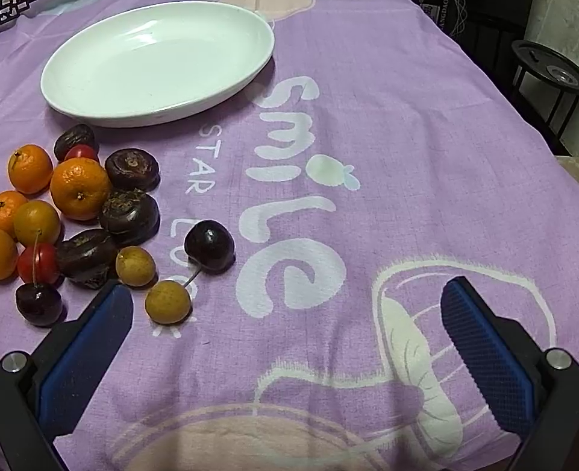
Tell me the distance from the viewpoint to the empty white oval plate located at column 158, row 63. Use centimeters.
35.9 cm
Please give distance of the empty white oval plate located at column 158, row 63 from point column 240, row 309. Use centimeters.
29.8 cm
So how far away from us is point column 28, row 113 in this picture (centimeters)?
31.4 cm
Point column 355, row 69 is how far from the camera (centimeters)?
36.1 cm
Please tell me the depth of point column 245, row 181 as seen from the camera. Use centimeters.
26.8 cm
